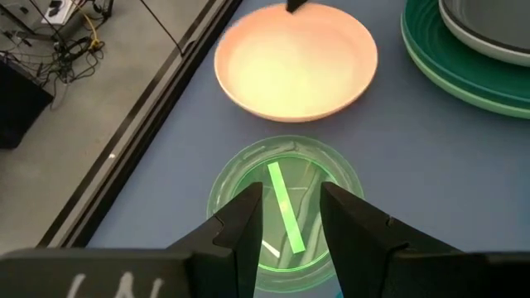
The lime plate seen at (285, 205) is located 17cm from the end effector's fingertips.
